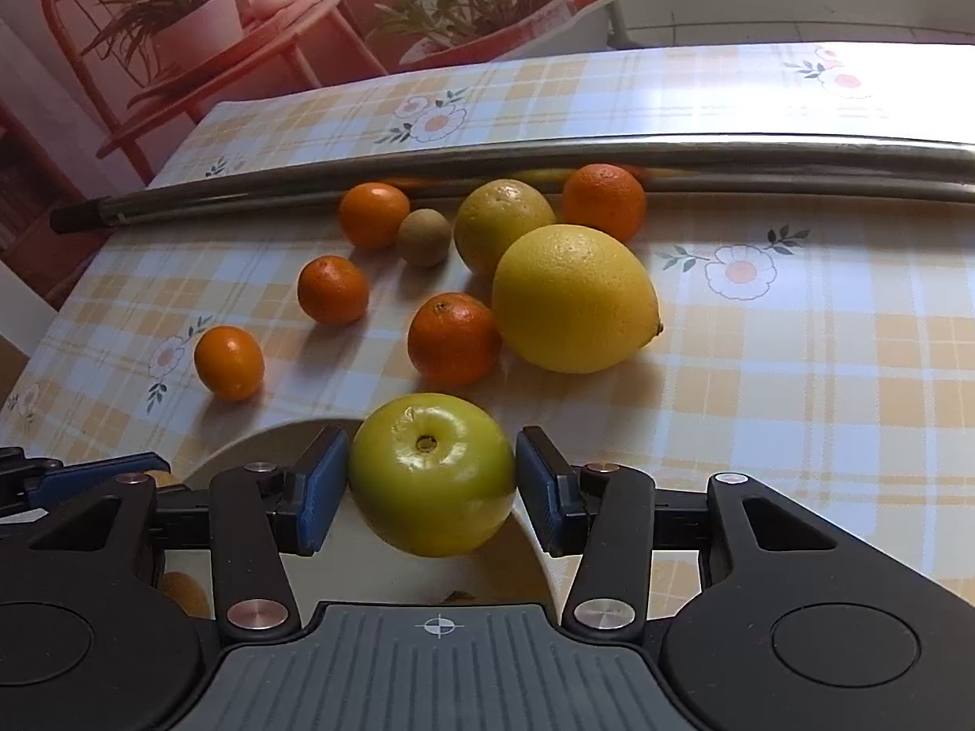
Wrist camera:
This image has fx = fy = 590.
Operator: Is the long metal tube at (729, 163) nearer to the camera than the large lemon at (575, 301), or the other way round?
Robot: The large lemon
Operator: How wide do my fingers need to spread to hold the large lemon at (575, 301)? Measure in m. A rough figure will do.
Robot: Approx. 0.06 metres
